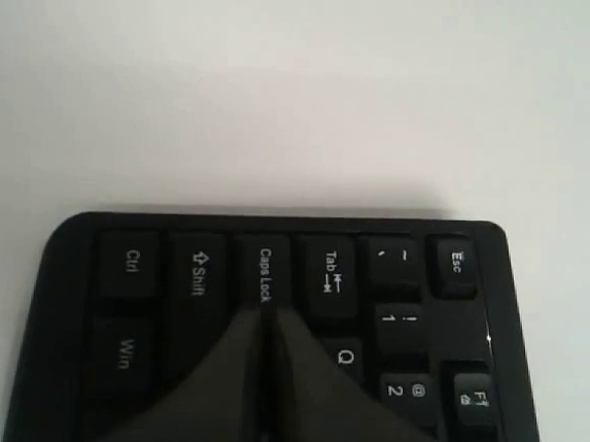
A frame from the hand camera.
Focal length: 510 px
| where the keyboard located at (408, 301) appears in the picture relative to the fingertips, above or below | above |
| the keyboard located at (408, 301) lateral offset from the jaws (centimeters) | right: 4.1 |
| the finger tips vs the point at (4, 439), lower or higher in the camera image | higher |
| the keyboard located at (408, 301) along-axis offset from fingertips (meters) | 0.028 |
